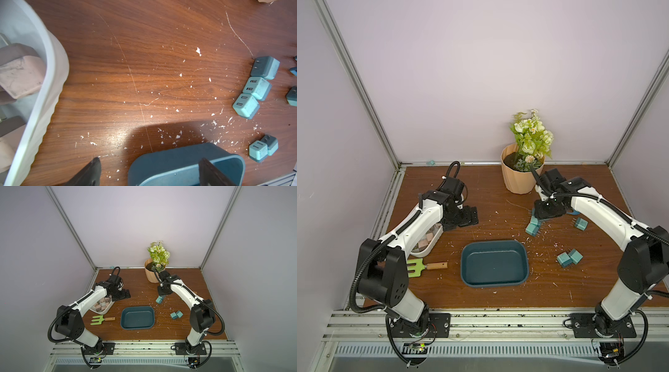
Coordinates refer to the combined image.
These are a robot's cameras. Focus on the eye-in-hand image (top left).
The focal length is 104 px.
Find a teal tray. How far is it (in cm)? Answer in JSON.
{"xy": [176, 162], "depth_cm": 17.7}
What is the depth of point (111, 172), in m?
0.20
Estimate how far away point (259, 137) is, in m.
0.32
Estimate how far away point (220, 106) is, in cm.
24.5
